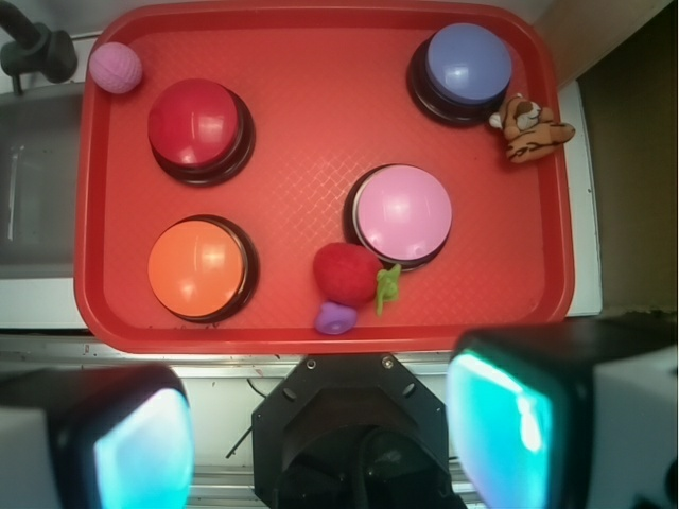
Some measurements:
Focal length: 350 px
the ball at (115, 68) grasp width: 4.2 cm
